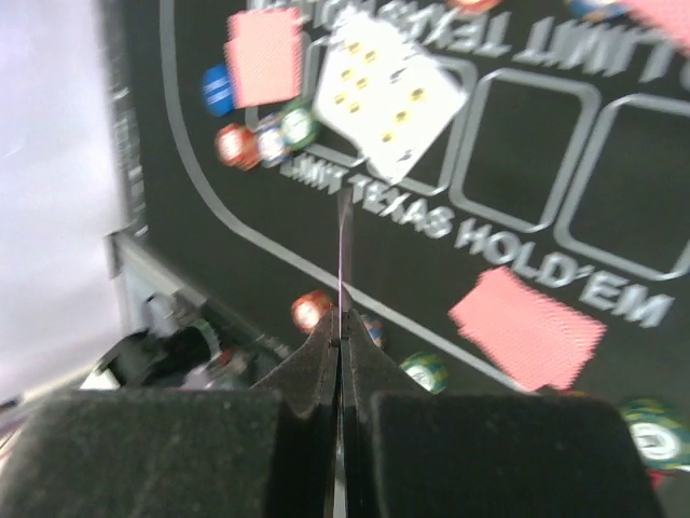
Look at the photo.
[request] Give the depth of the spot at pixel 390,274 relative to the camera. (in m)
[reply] It's about 0.384 m away.
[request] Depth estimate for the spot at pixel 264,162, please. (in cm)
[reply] It's about 44.4 cm away.
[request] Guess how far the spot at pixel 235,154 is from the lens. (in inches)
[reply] It's roughly 17.8 in from the lens.
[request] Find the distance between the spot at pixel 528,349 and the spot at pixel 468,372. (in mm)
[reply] About 62 mm apart.
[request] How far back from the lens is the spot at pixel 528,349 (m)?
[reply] Close to 0.321 m.
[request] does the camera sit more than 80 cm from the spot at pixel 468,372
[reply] no
